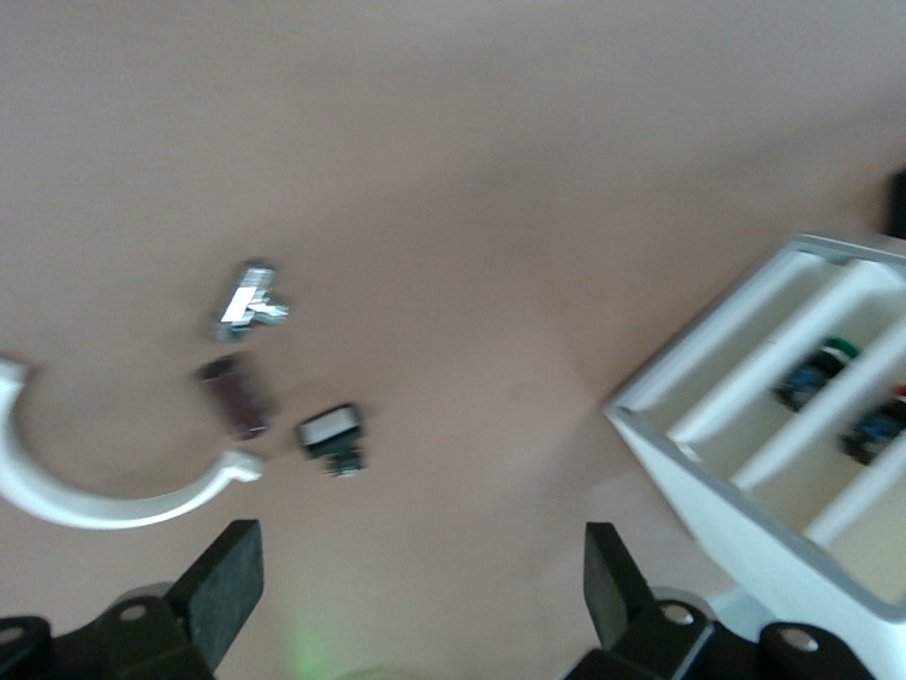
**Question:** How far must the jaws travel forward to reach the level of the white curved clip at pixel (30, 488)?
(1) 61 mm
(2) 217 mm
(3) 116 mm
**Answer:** (2) 217 mm

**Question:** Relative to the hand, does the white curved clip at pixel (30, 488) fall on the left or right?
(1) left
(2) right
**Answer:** (1) left

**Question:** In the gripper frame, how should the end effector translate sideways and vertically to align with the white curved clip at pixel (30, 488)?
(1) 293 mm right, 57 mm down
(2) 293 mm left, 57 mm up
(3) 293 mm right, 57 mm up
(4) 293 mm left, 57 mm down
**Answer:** (4) 293 mm left, 57 mm down

